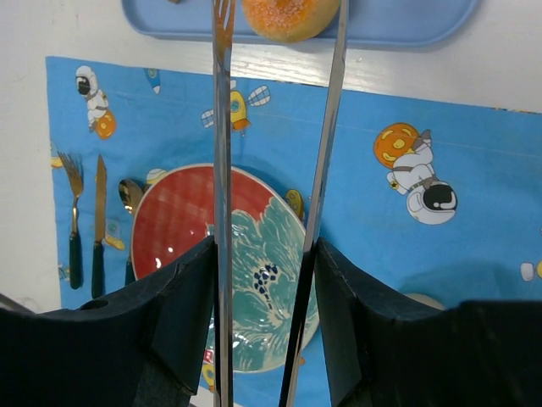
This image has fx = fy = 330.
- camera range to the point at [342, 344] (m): 0.082
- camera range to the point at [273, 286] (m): 0.321
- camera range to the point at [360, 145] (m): 0.270
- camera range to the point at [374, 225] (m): 0.280
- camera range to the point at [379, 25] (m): 0.245
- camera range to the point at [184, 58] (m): 0.317
